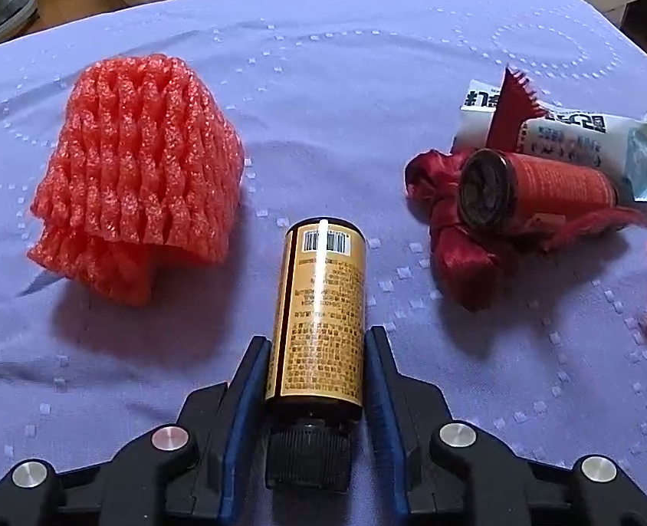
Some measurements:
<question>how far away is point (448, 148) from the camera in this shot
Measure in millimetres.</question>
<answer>176mm.</answer>
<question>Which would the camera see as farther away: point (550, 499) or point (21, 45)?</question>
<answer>Point (21, 45).</answer>
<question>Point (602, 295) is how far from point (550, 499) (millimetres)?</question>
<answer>90mm.</answer>
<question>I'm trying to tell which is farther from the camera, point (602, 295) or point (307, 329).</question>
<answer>Point (602, 295).</answer>
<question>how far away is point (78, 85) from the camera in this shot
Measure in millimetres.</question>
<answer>115mm.</answer>
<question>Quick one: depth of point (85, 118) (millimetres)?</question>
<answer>112mm.</answer>
